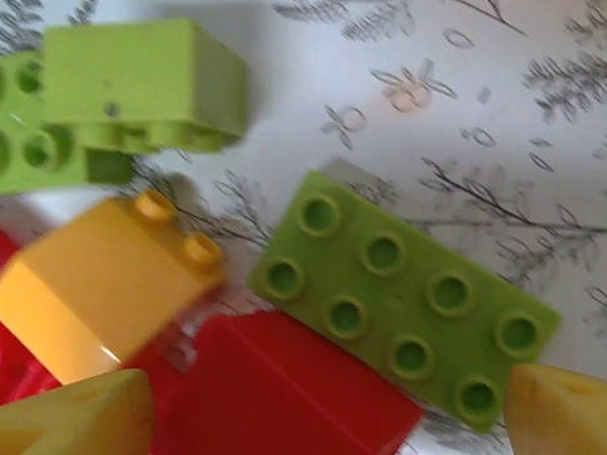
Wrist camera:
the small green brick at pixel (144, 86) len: 42 mm
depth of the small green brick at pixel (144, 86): 93 mm
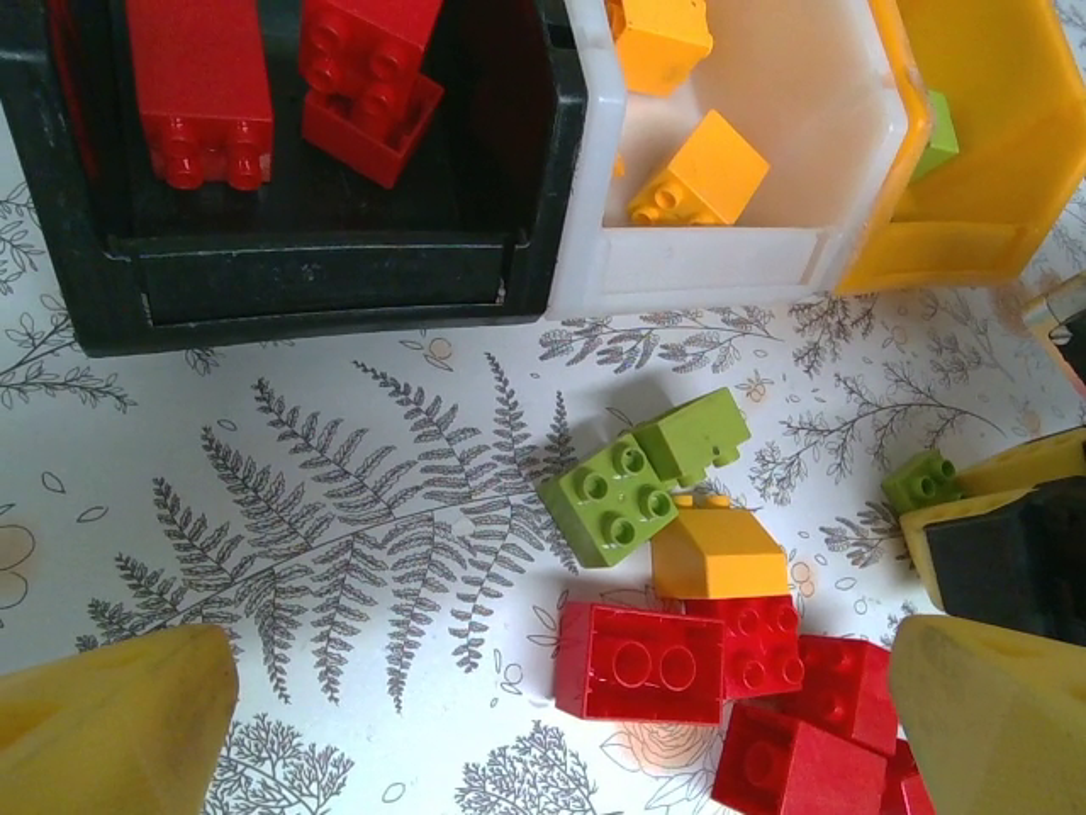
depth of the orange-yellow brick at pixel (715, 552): 205 mm
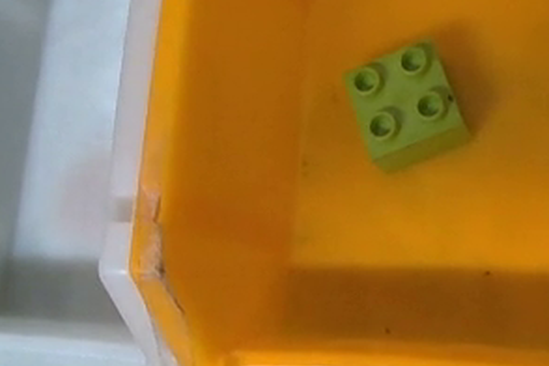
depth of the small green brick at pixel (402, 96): 229 mm
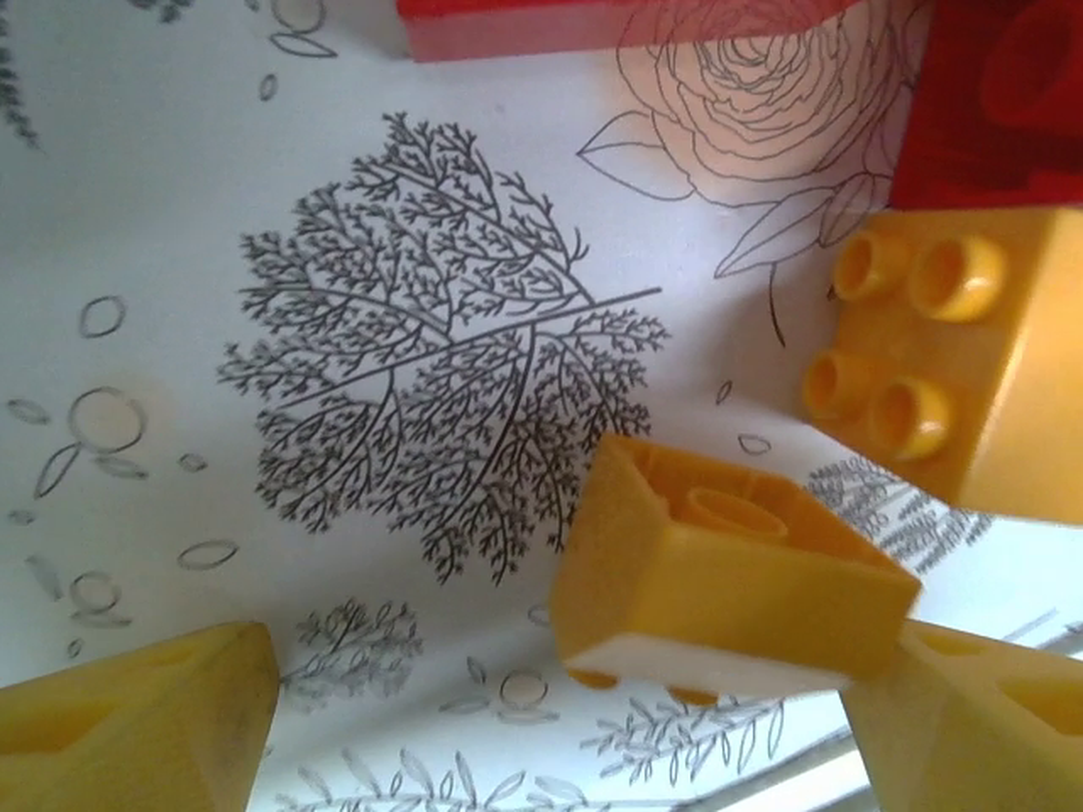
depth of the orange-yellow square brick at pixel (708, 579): 67 mm
